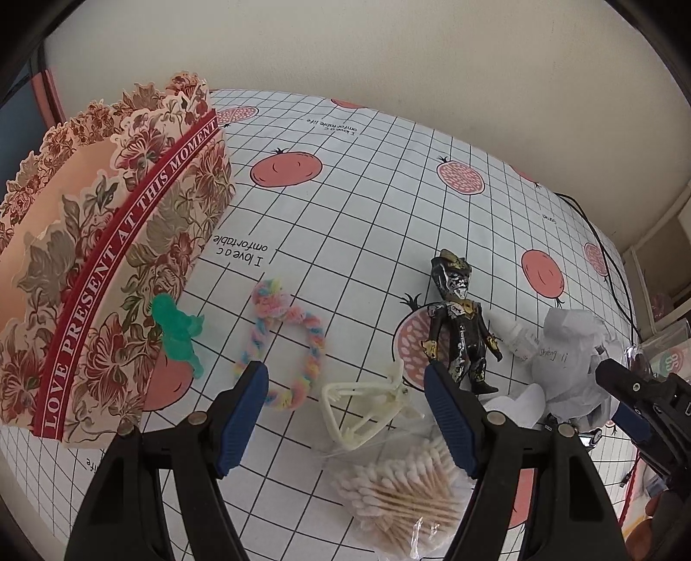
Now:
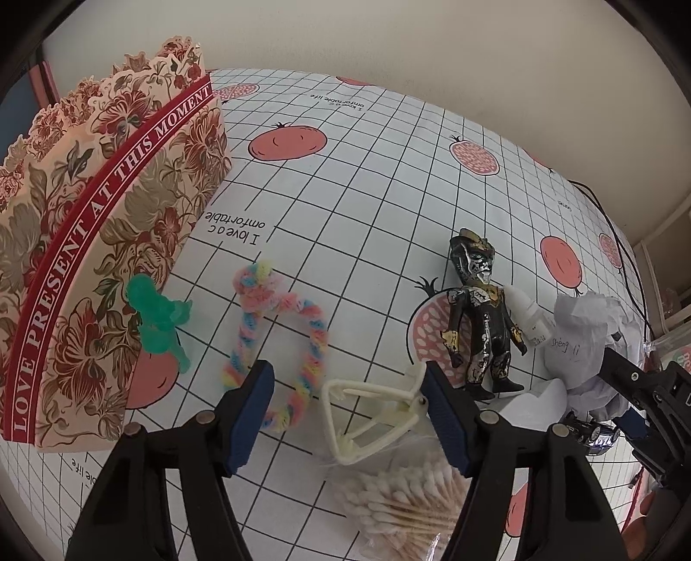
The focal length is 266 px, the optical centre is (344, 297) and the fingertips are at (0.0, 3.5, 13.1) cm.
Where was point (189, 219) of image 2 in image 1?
[199, 242]
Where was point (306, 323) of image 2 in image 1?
[307, 331]
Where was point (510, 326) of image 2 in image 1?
[486, 335]
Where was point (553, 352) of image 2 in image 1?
[541, 360]
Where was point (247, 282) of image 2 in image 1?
[264, 292]
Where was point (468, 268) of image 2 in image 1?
[446, 285]
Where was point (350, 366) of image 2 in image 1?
[343, 372]
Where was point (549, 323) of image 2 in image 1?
[531, 333]
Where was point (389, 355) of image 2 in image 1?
[376, 363]
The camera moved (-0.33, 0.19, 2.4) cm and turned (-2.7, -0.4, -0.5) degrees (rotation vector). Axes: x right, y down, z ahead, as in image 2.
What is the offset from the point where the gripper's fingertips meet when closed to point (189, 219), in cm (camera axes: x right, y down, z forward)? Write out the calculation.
Same point in image 1: (199, 242)
Lens distortion: too large to triangulate
Depth by eye ≈ 15.6 cm
Right of the camera ≈ -10.7 cm
Down from the camera ≈ -5.4 cm
From the fingertips = (right, down, depth) − fingertips = (-10.7, -5.4, 15.6) − (0.0, 3.5, 13.1) = (-10.7, -8.9, 2.5) cm
Between the fingers? no
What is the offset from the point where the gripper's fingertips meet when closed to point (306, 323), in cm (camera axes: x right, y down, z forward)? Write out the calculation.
Same point in image 1: (307, 331)
Lens distortion: small
Corrected for the turn = (307, 331) rotated by (2.7, 0.4, 0.5) degrees = (309, 318)
Disparity in y = 318 − 323 = -5 px, too small to triangulate
Depth by eye ≈ 14.7 cm
Right of the camera = (x − centre x) × depth / focal length = (306 − 344) × 14.7 / 266 = -2.1 cm
Down from the camera = (y − centre y) × depth / focal length = (323 − 297) × 14.7 / 266 = 1.4 cm
From the fingertips = (right, down, depth) − fingertips = (-2.1, 1.4, 14.7) − (0.0, 3.5, 13.1) = (-2.1, -2.1, 1.6) cm
Between the fingers? no
